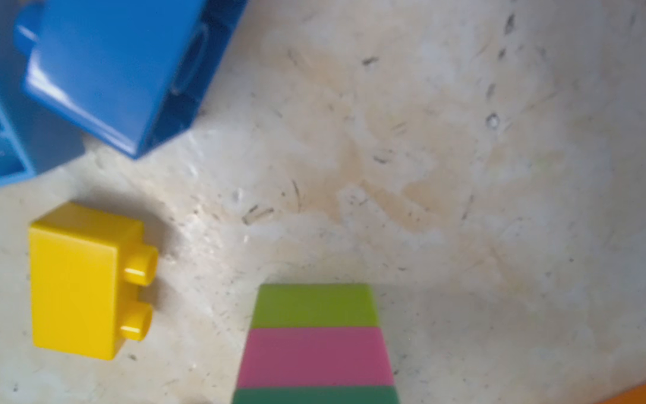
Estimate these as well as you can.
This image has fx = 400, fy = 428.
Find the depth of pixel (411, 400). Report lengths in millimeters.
I'd say 122 millimeters.
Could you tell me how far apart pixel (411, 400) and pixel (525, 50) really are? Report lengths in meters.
~0.097 meters
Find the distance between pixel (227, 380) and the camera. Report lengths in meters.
Roughly 0.119 meters from the viewpoint.
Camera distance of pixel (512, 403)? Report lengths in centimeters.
About 12.4 centimeters.
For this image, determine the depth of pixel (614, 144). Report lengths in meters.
The depth is 0.099 meters.
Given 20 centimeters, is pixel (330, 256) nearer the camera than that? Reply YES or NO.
YES
